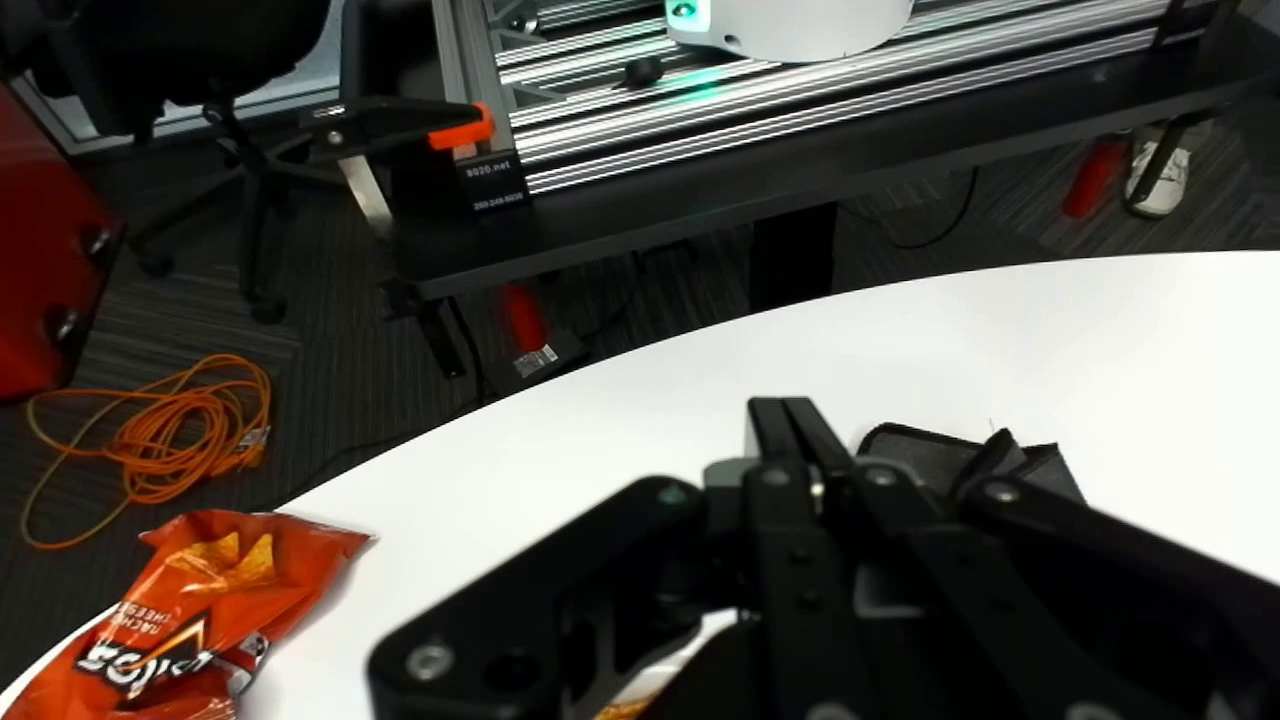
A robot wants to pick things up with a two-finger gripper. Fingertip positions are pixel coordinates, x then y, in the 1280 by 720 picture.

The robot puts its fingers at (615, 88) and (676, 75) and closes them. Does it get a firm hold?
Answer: Yes

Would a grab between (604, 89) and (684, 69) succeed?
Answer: Yes

